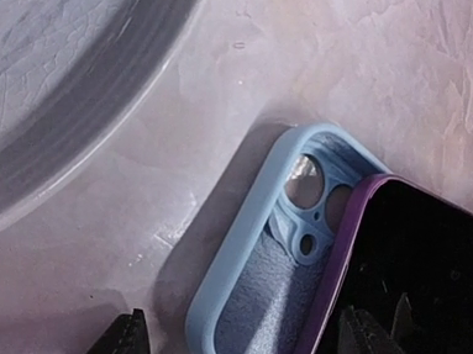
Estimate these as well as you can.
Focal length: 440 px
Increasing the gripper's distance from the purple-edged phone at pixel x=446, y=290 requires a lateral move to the left.
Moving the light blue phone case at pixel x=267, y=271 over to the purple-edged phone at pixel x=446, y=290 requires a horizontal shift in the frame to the right.
